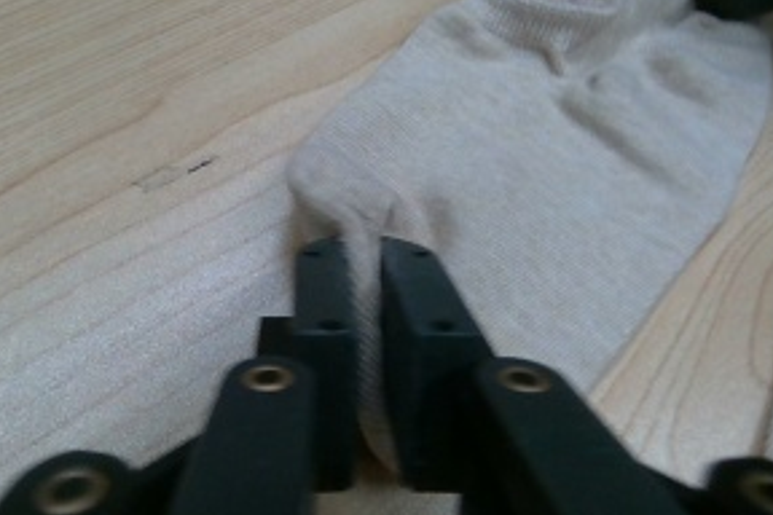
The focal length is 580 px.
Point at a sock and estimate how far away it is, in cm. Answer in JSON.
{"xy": [535, 148], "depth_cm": 12.6}
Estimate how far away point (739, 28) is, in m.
0.160
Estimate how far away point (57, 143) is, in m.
0.130
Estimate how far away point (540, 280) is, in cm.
10.2
